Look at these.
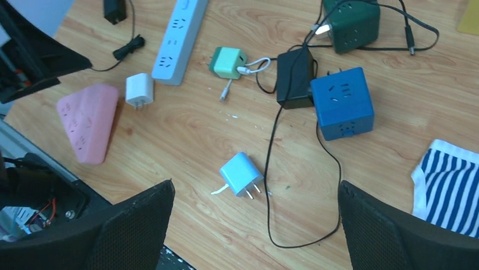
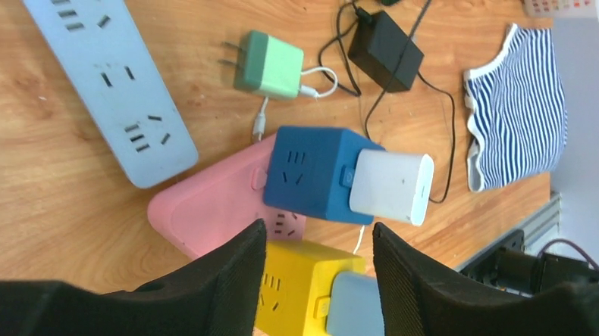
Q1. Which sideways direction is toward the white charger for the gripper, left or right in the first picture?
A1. left

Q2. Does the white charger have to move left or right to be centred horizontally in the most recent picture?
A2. left

